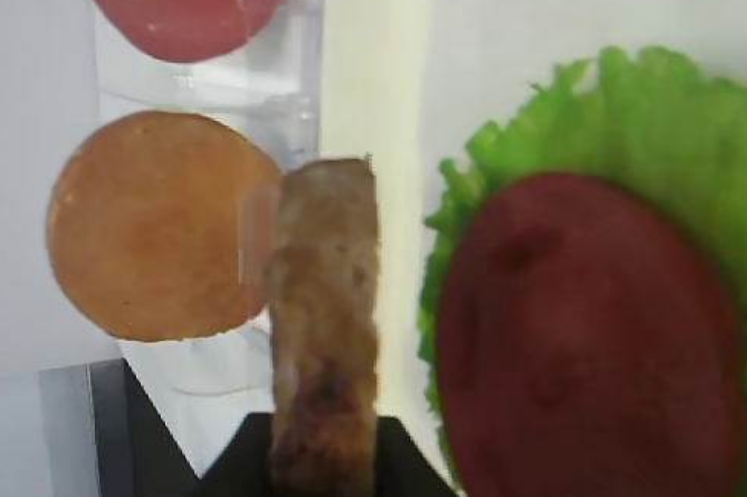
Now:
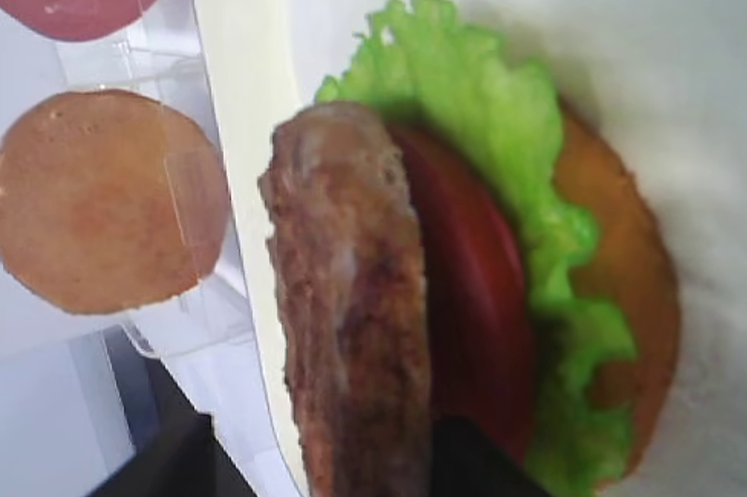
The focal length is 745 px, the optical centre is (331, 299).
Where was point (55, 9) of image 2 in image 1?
[158, 28]
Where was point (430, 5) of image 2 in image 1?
[659, 58]
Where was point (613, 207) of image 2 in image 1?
out of view
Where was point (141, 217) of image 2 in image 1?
[203, 248]
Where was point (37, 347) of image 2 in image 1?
[19, 372]
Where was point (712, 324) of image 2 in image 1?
out of view
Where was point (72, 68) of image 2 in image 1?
[113, 99]
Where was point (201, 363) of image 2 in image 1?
[204, 411]
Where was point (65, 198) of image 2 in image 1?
[131, 215]
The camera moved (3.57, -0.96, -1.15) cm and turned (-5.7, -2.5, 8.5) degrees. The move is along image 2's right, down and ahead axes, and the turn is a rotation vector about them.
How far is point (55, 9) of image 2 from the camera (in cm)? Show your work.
Same point in image 1: (158, 28)
Lens distortion: small
Without the rotation = (158, 28) rotated by (5.7, 2.5, -8.5) degrees = (141, -28)
Disparity in x = 141 - 55 = 86 px
Pixels from centre = 141 - 331 = -190 px
Depth = (focal length × move right - pixels from centre × move ahead) / disparity = (745 × 3.57 - (-190) × (-1.15)) / 86 = (2659.65 - 218.5) / 86 = 2441.15 / 86 = 28.4 cm
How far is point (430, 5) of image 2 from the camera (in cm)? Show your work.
Same point in image 1: (659, 58)
Lens distortion: small
Without the rotation = (659, 58) rotated by (5.7, 2.5, -8.5) degrees = (666, -85)
Disparity in x = 666 - 430 = 236 px
Pixels from centre = 666 - 331 = 335 px
Depth = (focal length × move right - pixels from centre × move ahead) / disparity = (745 × 3.57 - 335 × (-1.15)) / 236 = (2659.65 - (-385.25)) / 236 = 3044.9 / 236 = 12.9 cm
